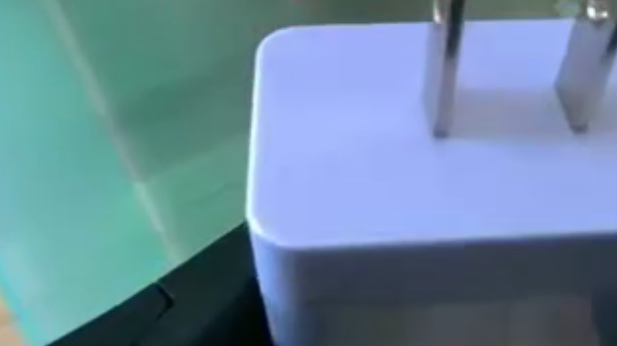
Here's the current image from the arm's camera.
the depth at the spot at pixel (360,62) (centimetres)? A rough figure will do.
6 centimetres.
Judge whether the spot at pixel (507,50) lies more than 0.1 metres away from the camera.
No.
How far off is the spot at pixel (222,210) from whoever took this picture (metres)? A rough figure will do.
0.18 metres.
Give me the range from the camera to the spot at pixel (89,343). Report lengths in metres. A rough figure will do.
0.07 metres.
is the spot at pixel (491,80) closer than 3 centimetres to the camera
No.
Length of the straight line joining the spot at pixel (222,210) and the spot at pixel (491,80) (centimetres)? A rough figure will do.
13 centimetres.
